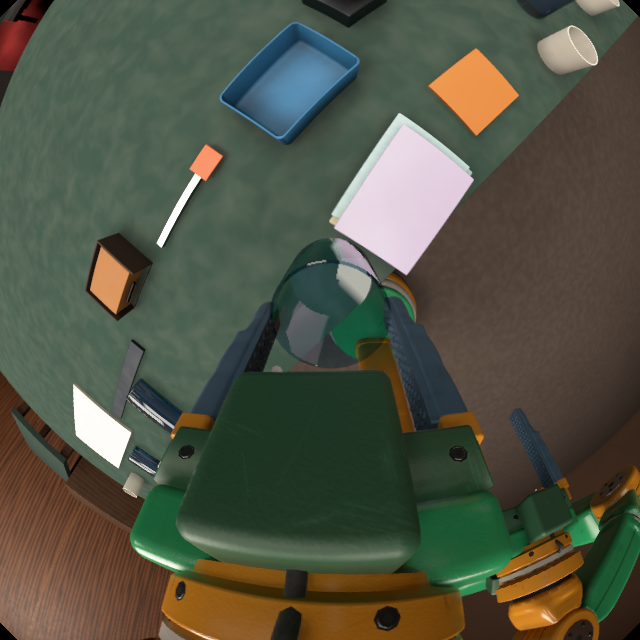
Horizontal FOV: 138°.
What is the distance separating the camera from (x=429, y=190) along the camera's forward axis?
294mm

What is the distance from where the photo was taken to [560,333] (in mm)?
1242

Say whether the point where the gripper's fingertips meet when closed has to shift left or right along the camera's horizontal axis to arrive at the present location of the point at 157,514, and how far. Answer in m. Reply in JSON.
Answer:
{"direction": "left", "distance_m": 0.042}

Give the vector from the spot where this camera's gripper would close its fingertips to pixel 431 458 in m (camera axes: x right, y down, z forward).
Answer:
(0.019, 0.037, -0.117)

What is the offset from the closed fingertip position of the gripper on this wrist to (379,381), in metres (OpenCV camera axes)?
(0.004, 0.017, -0.122)

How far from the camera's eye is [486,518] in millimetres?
35

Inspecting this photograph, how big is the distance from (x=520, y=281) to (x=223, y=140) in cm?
145.3

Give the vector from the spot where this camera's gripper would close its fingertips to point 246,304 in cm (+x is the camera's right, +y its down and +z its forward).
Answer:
(-12.9, -2.0, 26.0)

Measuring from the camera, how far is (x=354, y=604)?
20 millimetres

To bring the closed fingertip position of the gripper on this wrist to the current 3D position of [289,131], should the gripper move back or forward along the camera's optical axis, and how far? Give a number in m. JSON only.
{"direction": "forward", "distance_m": 0.088}

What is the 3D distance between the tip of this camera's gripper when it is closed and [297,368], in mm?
1313

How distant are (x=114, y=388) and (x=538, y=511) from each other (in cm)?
86.7

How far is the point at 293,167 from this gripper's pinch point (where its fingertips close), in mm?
261

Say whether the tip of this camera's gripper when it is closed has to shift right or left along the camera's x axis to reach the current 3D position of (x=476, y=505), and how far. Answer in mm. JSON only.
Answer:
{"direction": "right", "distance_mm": 25}

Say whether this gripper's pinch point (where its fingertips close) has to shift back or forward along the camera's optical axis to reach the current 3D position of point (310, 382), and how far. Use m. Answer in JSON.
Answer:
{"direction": "back", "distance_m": 0.121}

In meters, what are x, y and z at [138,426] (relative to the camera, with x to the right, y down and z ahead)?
(-0.565, 0.331, 0.646)

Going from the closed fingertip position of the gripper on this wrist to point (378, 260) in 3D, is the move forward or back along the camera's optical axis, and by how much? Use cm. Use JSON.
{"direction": "forward", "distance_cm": 21.3}

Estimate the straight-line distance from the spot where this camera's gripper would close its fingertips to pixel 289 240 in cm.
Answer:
24.0

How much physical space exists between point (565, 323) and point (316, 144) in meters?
1.85

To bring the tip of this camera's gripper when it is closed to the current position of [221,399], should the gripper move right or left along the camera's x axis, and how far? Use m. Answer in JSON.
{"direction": "left", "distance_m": 0.043}
